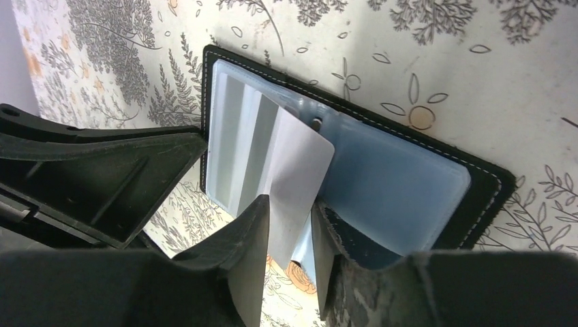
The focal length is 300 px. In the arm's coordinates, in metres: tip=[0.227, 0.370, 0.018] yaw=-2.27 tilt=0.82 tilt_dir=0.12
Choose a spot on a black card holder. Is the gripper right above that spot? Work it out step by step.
Black card holder: at (492, 180)
Where the gripper would land: (293, 201)
Offset right in the image ~ 0.081 m
Offset up in the image ~ 0.030 m
Image right, in the arm's axes = (cos(yaw), sin(yaw)) = (cos(-2.27), sin(-2.27)) = (-0.644, -0.765)
Image up, in the arm's axes = (-sin(yaw), cos(yaw)) = (0.765, -0.644)
Move = offset right * image right + offset up * image up = 0.081 * (-0.644, -0.765) + 0.030 * (0.765, -0.644) = (-0.029, -0.081) m
Target = tip + move = (0.227, 0.370) + (-0.029, -0.081) = (0.198, 0.289) m
Distance to move = sqrt((-0.029)**2 + (-0.081)**2) = 0.086 m
Lined up (within 0.02 m)? 0.086 >= 0.02, so no
